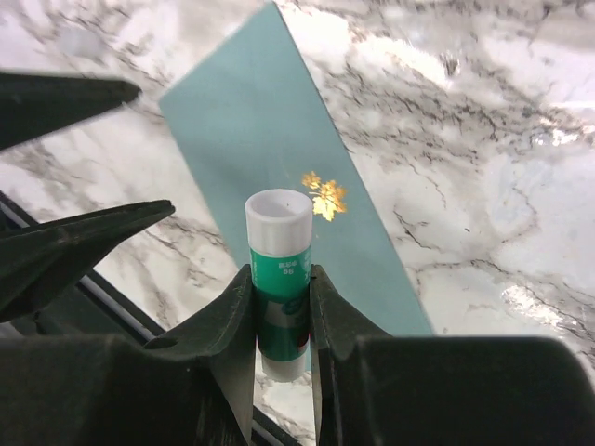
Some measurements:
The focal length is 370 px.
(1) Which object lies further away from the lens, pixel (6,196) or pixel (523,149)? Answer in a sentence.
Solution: Between pixel (6,196) and pixel (523,149), the greater distance from the camera belongs to pixel (6,196).
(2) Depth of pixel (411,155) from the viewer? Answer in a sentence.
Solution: The estimated depth of pixel (411,155) from the camera is 19.6 centimeters.
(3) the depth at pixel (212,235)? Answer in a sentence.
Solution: The z-distance from the camera to pixel (212,235) is 26.9 centimeters.
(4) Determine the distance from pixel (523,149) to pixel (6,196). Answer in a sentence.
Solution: A string stretched from pixel (523,149) to pixel (6,196) would measure 46.6 centimeters.
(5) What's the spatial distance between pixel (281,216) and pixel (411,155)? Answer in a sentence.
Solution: Pixel (281,216) and pixel (411,155) are 12.0 centimeters apart.
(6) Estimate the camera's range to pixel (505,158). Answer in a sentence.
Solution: The z-distance from the camera to pixel (505,158) is 17.7 centimeters.
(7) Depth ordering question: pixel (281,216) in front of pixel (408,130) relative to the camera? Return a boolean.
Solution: True
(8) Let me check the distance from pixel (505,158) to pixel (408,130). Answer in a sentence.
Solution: In the real scene, pixel (505,158) and pixel (408,130) are separated by 4.9 centimeters, point to point.
